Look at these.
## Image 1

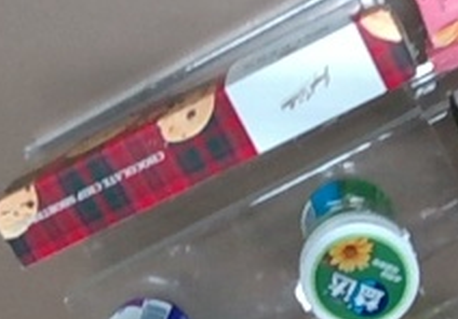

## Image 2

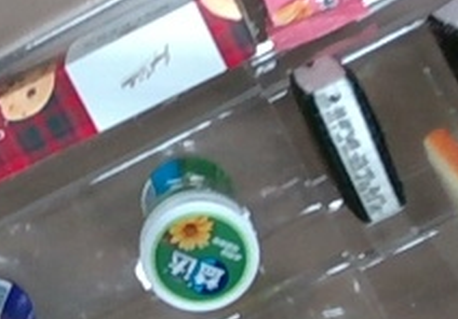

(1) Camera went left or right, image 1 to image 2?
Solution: right
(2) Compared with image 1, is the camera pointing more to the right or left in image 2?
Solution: right
